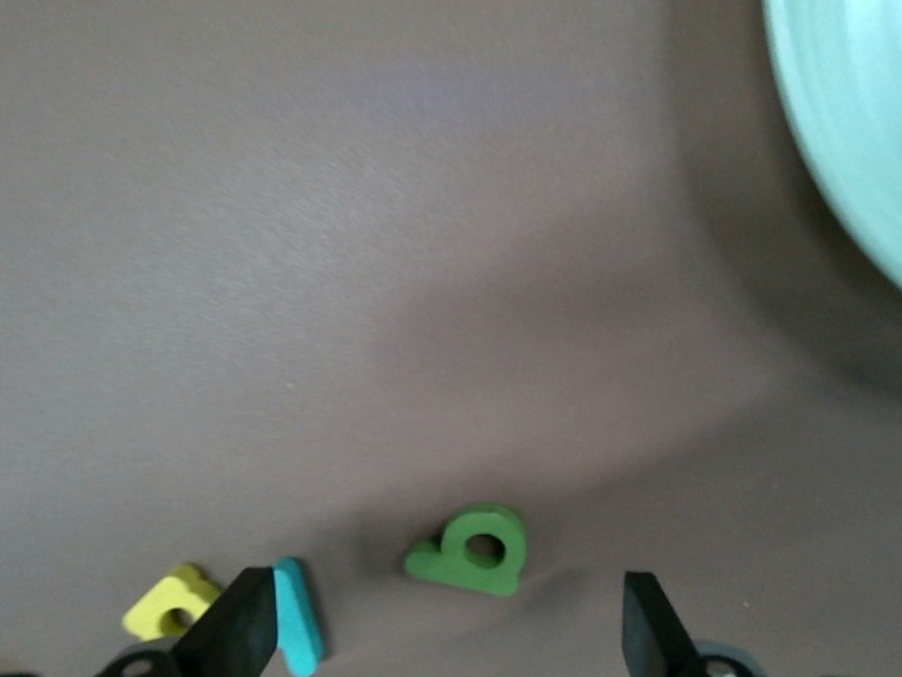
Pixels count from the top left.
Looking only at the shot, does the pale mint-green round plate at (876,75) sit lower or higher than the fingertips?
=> higher
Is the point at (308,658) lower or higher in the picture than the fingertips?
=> lower
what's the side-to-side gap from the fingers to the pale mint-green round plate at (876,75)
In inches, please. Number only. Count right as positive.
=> +4.0
